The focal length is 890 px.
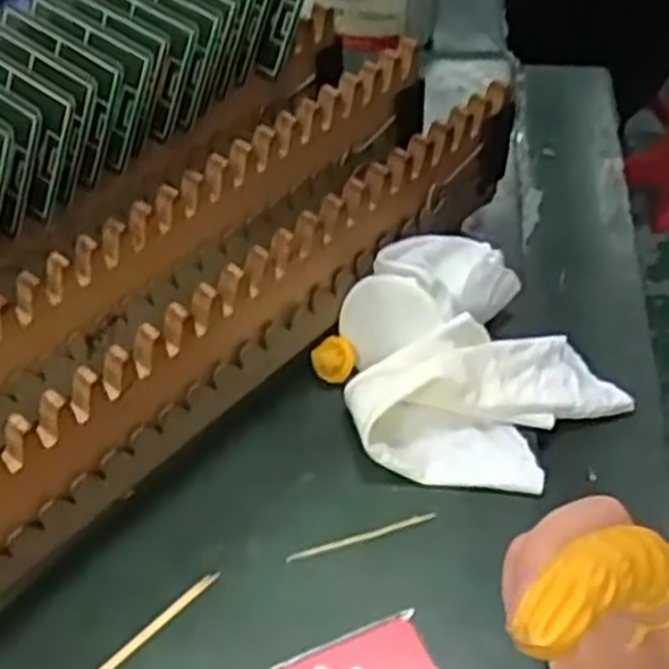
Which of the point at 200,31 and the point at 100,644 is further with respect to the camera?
the point at 200,31

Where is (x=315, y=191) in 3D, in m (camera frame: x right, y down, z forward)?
(-0.009, -0.067, 0.440)

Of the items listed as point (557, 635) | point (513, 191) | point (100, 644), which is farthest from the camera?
point (513, 191)

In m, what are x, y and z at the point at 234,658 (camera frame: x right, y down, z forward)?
(-0.037, 0.119, 0.318)

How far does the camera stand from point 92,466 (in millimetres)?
325

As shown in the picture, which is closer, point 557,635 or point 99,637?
point 557,635

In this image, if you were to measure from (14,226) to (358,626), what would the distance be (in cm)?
21.5

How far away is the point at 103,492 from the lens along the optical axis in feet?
1.094

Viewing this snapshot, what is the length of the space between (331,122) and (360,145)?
28 mm

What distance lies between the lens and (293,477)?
0.373 m

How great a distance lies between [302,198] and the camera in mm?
433

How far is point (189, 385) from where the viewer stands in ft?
1.139

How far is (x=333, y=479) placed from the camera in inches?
14.63

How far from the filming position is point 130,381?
1.055 feet

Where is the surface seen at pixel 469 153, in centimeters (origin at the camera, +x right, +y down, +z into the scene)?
(6.3, -8.3, 42.9)

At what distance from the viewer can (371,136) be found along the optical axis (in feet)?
1.498

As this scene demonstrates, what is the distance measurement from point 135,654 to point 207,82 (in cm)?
25.9

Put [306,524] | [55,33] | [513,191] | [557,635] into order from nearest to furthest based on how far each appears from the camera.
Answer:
[557,635] < [306,524] < [55,33] < [513,191]

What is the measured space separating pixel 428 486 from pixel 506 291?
0.105 metres

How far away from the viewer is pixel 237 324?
1.174 ft

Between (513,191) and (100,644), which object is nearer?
(100,644)

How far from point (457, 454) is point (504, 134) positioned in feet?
0.535

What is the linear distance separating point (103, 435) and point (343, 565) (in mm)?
105
